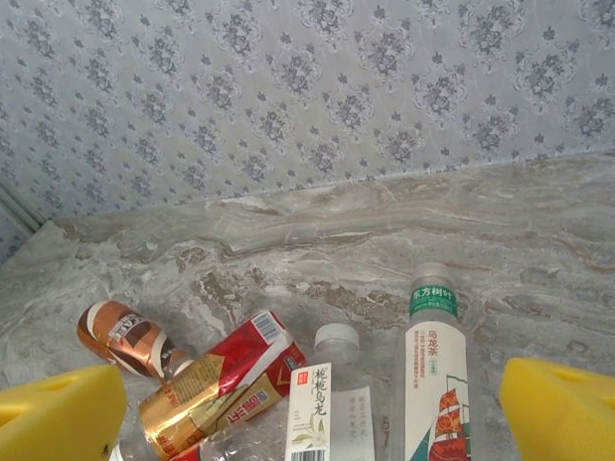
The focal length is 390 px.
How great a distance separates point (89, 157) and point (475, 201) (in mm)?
633

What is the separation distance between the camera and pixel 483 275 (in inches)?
15.34

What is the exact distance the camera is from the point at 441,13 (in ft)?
1.398

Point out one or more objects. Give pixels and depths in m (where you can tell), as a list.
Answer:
- white-capped bottle (332,417)
- red-and-gold bottle (223,387): 0.314 m
- brown bottle (123,338): 0.400 m
- green-banded white bottle (432,383): 0.261 m

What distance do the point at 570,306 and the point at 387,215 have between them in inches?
8.83

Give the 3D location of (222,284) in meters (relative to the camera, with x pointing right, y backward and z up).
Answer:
(-0.109, -0.495, -0.069)

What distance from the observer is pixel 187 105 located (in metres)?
0.571

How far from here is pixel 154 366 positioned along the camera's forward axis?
15.08 inches

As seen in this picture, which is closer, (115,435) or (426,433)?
(115,435)

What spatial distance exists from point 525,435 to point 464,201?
1.399 ft

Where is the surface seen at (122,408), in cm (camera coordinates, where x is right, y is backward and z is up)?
(-4.6, -9.5, -4.4)

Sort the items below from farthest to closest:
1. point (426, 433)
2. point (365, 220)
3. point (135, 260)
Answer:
point (135, 260), point (365, 220), point (426, 433)

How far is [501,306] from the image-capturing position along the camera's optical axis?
1.177 ft

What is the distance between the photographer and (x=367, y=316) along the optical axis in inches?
15.58

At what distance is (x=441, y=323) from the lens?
296mm

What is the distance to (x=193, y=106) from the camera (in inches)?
22.47

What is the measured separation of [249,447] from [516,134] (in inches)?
18.82

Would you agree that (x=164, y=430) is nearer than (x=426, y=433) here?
No
